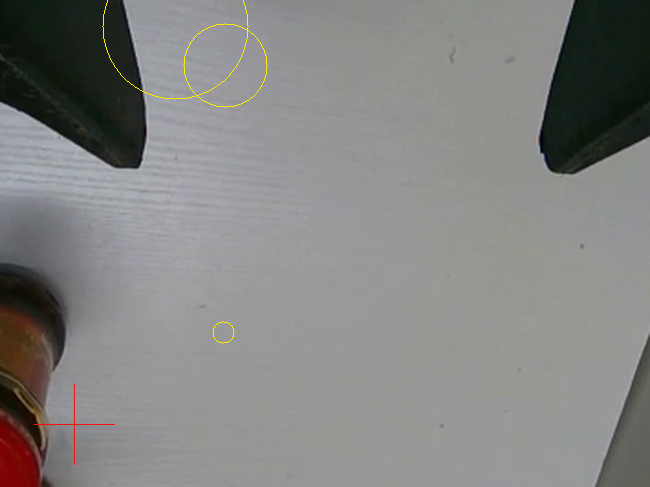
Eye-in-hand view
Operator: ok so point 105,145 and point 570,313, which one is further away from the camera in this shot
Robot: point 570,313
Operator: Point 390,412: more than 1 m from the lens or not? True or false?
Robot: false
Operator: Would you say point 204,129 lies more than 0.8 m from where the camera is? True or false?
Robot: false
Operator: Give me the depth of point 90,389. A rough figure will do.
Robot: approximately 0.40 m
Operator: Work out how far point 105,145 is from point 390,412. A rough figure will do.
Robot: approximately 0.37 m
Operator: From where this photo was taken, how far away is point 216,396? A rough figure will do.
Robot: approximately 0.42 m
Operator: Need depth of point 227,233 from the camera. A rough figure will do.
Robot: approximately 0.39 m
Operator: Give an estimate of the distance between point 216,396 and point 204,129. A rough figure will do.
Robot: approximately 0.16 m
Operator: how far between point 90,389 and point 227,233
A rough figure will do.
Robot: approximately 0.12 m
